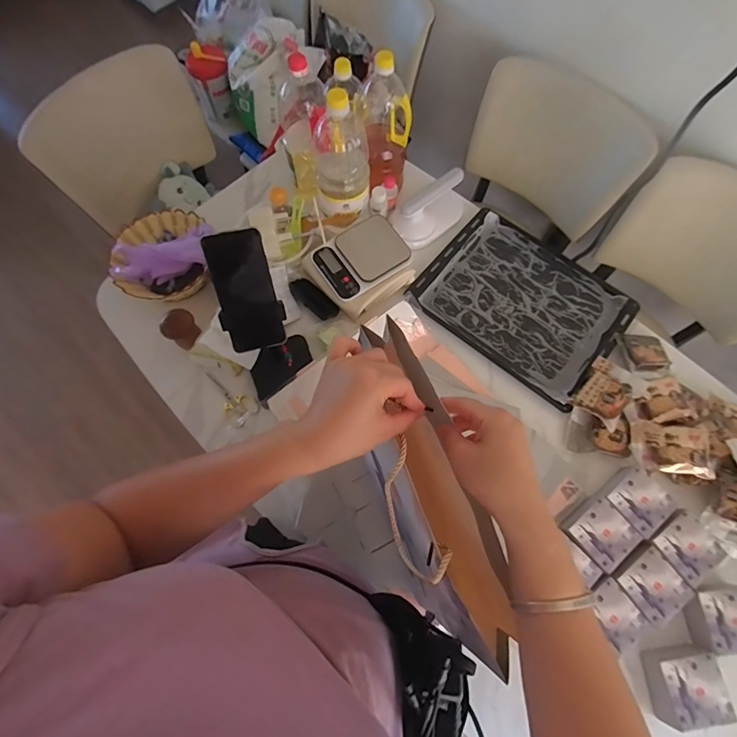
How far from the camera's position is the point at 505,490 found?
1.043 feet

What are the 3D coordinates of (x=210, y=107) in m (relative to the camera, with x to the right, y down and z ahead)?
(-0.512, -0.844, 1.320)

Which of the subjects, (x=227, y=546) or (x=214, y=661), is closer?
(x=214, y=661)

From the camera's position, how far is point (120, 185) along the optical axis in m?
1.084

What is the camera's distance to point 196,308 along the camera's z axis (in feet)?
2.681

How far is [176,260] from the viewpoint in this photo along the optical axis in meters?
0.799

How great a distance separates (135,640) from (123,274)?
0.748 metres

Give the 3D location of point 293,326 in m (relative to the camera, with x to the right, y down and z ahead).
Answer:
(-0.152, -0.085, 0.822)

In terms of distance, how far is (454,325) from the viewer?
0.818 m

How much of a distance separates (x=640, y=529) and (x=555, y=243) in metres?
0.961

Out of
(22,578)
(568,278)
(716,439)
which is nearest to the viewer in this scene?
(22,578)

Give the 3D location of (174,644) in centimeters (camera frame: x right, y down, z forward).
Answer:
(-10.9, 15.5, 23.0)

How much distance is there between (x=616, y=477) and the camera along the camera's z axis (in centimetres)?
70.7

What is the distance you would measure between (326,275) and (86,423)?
146.5 cm

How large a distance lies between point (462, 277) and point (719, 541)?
62.7cm

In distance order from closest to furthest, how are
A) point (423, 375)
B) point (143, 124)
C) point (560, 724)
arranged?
point (560, 724) < point (423, 375) < point (143, 124)

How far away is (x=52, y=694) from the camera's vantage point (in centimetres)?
18.2

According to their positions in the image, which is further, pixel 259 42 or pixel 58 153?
pixel 259 42

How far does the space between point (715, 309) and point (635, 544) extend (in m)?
0.701

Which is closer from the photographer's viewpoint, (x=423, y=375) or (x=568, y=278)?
(x=423, y=375)

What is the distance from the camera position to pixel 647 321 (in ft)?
4.076

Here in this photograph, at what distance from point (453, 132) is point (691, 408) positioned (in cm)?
107.3

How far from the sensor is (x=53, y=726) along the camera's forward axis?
0.174 m
